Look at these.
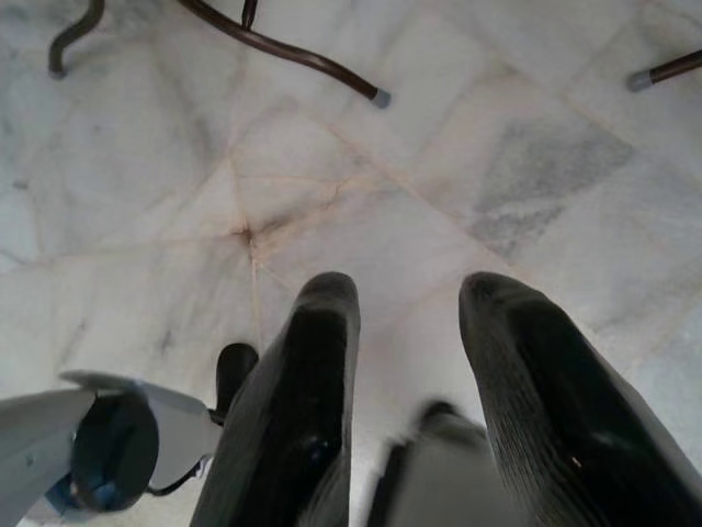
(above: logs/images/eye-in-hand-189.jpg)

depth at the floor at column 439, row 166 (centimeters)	69.3
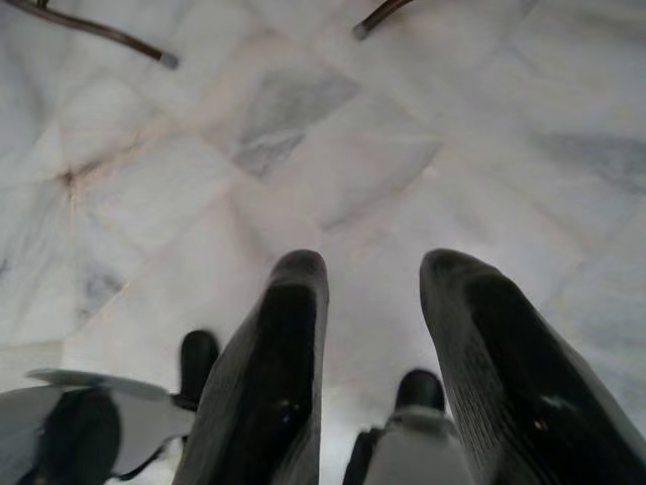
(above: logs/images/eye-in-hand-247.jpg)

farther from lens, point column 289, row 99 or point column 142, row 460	point column 289, row 99
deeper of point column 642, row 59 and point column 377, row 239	point column 642, row 59
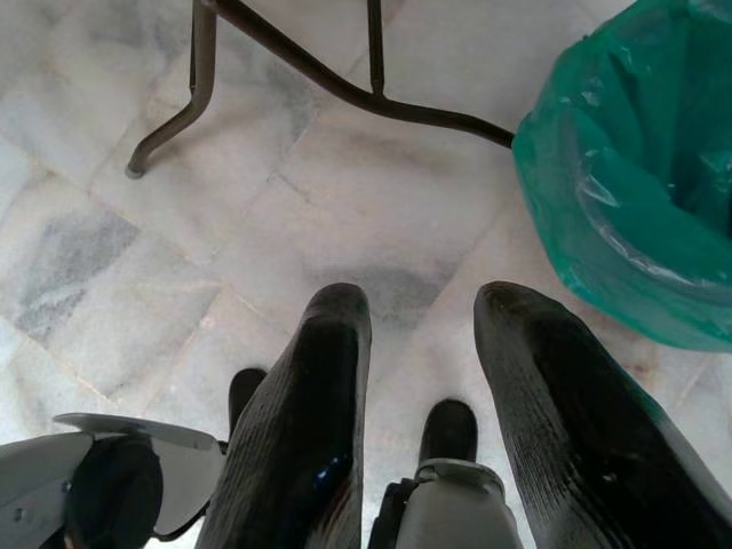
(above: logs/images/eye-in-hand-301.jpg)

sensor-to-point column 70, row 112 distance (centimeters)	83.4
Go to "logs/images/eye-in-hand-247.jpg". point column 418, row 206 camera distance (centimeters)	67.0
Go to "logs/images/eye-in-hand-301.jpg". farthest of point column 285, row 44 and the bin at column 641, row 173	point column 285, row 44
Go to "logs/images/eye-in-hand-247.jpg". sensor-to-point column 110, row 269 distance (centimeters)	75.4
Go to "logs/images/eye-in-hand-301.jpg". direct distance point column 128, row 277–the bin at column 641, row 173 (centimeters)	71.7
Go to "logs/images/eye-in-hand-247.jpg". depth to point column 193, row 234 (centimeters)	73.6
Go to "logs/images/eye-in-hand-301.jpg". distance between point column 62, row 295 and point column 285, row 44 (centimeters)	57.9
